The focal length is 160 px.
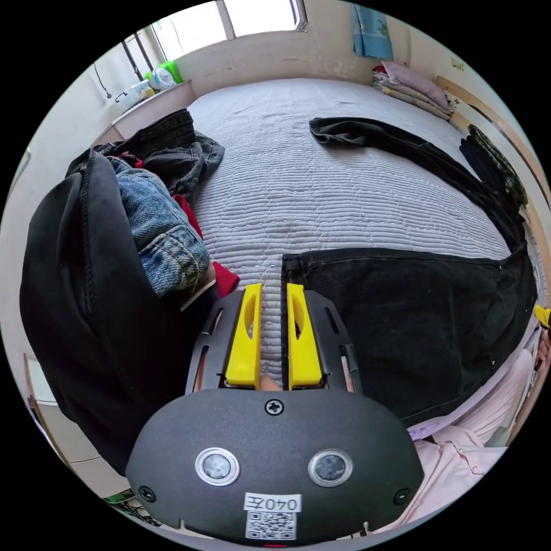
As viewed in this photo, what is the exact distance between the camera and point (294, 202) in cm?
27.4

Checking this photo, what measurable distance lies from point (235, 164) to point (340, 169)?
254 mm

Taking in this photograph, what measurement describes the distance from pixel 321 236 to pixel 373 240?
88mm

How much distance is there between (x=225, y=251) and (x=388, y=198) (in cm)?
33.2

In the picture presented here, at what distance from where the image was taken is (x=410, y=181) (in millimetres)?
275

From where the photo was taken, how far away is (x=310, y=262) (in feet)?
0.77

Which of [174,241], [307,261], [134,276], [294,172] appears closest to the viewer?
[134,276]

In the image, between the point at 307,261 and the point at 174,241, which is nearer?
the point at 174,241

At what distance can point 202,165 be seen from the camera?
0.969 ft

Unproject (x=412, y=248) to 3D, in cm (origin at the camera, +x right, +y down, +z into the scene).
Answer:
(23.4, -5.6, 22.6)

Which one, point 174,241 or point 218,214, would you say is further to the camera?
point 218,214

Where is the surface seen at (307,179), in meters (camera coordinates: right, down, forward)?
(0.057, -0.205, 0.293)

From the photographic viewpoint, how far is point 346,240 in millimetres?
241

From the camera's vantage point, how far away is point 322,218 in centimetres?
25.9

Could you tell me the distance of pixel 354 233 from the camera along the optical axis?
0.798 ft

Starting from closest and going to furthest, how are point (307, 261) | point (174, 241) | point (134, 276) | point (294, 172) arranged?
1. point (134, 276)
2. point (174, 241)
3. point (307, 261)
4. point (294, 172)

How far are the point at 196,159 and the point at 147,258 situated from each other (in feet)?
1.09

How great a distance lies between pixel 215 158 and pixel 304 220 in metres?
0.32

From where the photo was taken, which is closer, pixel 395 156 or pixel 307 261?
pixel 307 261

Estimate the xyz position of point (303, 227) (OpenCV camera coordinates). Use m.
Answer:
(0.039, -0.085, 0.254)

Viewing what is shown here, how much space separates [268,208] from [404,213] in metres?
0.27

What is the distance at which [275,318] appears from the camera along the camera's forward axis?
0.21m

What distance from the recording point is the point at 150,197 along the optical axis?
4.06 inches
